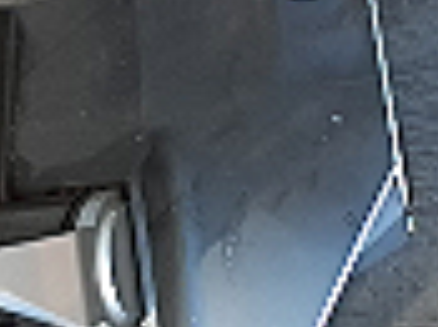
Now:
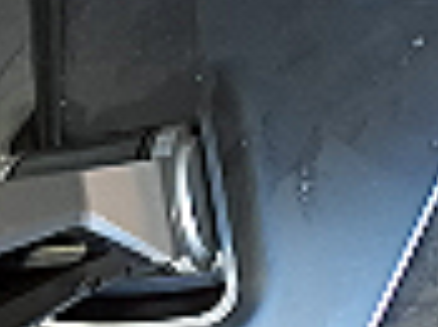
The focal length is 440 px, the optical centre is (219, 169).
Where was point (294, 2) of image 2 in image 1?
[226, 76]
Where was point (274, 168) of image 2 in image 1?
[202, 233]
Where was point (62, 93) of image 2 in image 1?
[12, 145]
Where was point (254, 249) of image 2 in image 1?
[179, 310]
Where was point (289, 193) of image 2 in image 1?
[215, 258]
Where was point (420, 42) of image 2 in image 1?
[337, 119]
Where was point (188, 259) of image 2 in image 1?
[107, 324]
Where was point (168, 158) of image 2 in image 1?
[91, 228]
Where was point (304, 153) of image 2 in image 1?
[230, 220]
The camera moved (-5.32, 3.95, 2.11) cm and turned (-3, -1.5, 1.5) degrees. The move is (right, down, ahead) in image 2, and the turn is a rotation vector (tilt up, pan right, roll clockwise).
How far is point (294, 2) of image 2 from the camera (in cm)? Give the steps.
In image 1: (226, 76)
Lens distortion: small
Corrected for the turn = (226, 76) rotated by (3, 1.5, -1.5) degrees = (235, 51)
Parallax in x = 235 - 294 = -59 px
Pixels from centre = 235 - 219 = 16 px
Depth = (focal length × move right - pixels from centre × move ahead) / parallax = (440 × (-5.32) - 16 × 2.11) / (-59) = (-2340.8 - 33.76) / (-59) = -2374.56 / (-59) = 40.2 cm
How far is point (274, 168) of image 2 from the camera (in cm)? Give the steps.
In image 1: (202, 233)
Lens distortion: small
Corrected for the turn = (202, 233) rotated by (3, 1.5, -1.5) degrees = (215, 210)
Parallax in x = 215 - 274 = -59 px
Pixels from centre = 215 - 219 = -4 px
Depth = (focal length × move right - pixels from centre × move ahead) / parallax = (440 × (-5.32) - (-4) × 2.11) / (-59) = (-2340.8 - (-8.44)) / (-59) = -2332.36 / (-59) = 39.5 cm
